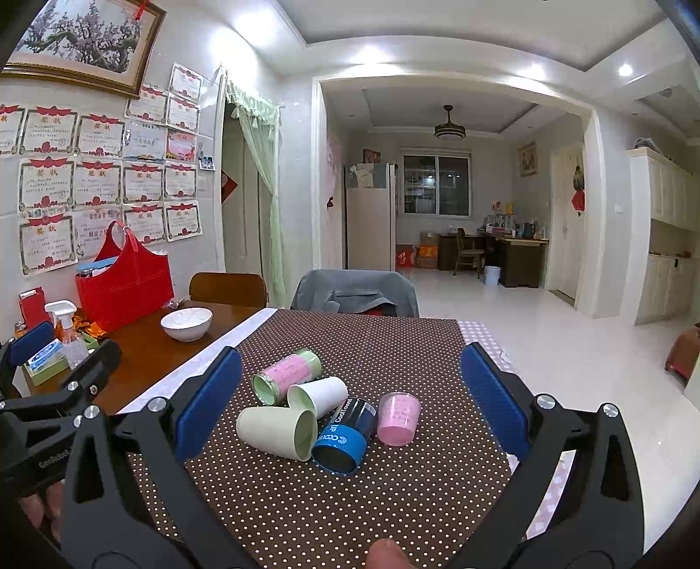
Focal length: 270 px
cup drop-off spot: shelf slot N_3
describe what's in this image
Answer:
Two gripper arms with blue pads reach over a dotted tablecloth holding a cluster of cups, with certificates on the wall to the left and a fridge and desk in the room behind.
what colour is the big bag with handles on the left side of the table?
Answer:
bright red
Is the point at column 323, row 49 nearer the camera than the pink cup @ column 399, row 418, or is it the reverse? Answer in a sentence.
Answer:
Weighing the point at column 323, row 49 against the pink cup @ column 399, row 418 for camera distance, the nearer is the pink cup @ column 399, row 418.
Estimate the distance between the camera and the white cup @ column 318, row 394. Measure in m. Answer in a sentence.
Answer:
From the lens, the white cup @ column 318, row 394 is about 0.39 metres away.
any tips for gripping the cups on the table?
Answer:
Close the gripper gently around the side of one cup so it doesn't get crushed or knock the others away.
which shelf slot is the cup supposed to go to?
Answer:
The cup goes to shelf slot N_3.
Given 9 metres, is the point at column 490, row 260 nearer the camera than that? (Y/N)
Answer:
Y
